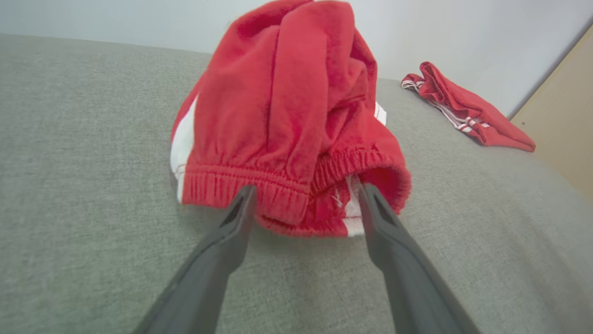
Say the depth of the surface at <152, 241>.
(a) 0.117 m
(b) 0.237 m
a
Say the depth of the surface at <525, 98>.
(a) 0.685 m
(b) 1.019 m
b
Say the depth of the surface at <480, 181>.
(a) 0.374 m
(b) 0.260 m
b
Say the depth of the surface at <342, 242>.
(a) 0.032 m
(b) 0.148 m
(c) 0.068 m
b
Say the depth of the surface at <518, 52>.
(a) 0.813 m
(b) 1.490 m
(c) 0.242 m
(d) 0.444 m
a
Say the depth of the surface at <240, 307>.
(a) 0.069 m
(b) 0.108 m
b
